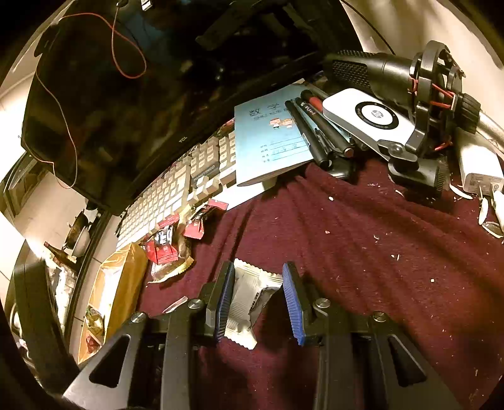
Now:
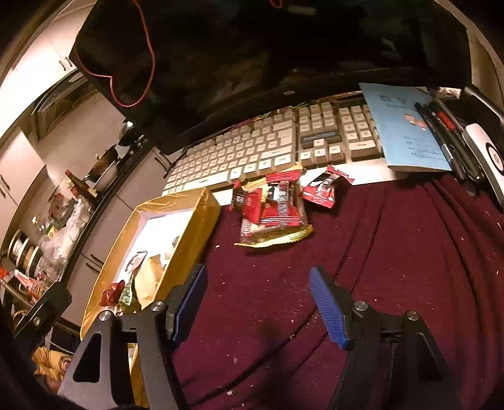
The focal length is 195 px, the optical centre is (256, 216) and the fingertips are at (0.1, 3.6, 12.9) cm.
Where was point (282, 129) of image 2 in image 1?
[180, 175]
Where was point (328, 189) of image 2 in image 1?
[198, 223]
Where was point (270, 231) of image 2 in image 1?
[165, 268]
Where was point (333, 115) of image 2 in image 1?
[214, 149]
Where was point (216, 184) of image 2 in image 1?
[143, 237]
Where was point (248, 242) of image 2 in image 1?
[156, 279]
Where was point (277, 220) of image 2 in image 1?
[166, 259]
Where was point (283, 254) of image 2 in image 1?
[178, 284]
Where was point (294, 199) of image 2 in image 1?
[174, 238]
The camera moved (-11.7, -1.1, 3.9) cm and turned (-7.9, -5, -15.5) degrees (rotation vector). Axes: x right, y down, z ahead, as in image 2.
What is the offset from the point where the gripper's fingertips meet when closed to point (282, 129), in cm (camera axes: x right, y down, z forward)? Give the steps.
In image 1: (180, 175)
Lens distortion: too large to triangulate
Estimated depth ≈ 27.4 cm
Right of the camera ≈ 4.0 cm
Down from the camera ≈ -13.3 cm
From the fingertips = (right, down, depth) - fingertips = (4.0, -13.3, 27.4) - (0.1, 3.6, 12.9) = (3.9, -16.9, 14.5) cm
Between the fingers? no
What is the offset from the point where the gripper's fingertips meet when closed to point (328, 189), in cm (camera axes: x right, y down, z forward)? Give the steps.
In image 1: (198, 223)
Lens distortion: small
With the camera's turn undone = (198, 223) rotated by (7.9, 5, 15.5) degrees = (219, 183)
Parallax in x = 219 - 328 = -109 px
Pixels from centre = 219 - 256 = -37 px
Depth = (focal length * move right - pixels from centre * move ahead) / parallax = (195 * (-11.7) - (-37) * 3.9) / (-109) = (-2281.5 - (-144.3)) / (-109) = -2137.2 / (-109) = 19.6 cm
Right of the camera ≈ 7.6 cm
Down from the camera ≈ -2.9 cm
From the fingertips = (right, down, depth) - fingertips = (7.6, -2.9, 19.6) - (0.1, 3.6, 12.9) = (7.5, -6.5, 6.7) cm
Between the fingers? no
